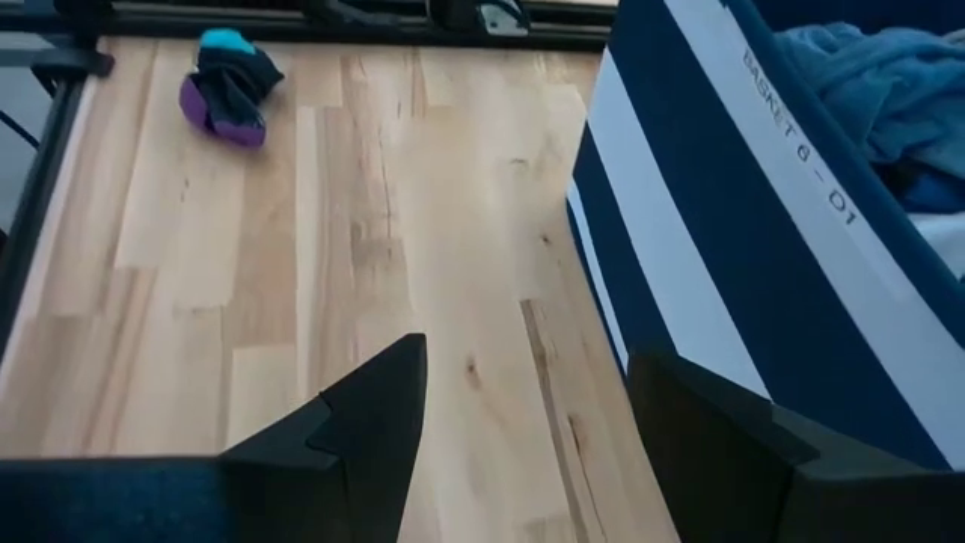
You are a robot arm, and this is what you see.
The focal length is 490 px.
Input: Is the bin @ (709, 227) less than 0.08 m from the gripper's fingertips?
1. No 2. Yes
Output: 1.
